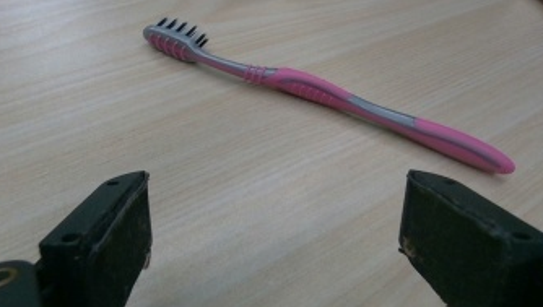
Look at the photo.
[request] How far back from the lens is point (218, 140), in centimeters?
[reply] Looks like 15.6 centimeters.
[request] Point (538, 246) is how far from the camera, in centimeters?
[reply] 6.5 centimeters.
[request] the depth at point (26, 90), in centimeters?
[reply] Point (26, 90) sits about 15.2 centimeters away.
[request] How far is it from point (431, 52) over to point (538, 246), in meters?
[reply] Straight line: 0.180 meters.
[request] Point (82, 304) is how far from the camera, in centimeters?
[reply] It's about 6.1 centimeters away.
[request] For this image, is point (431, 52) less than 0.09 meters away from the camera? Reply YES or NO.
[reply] NO.
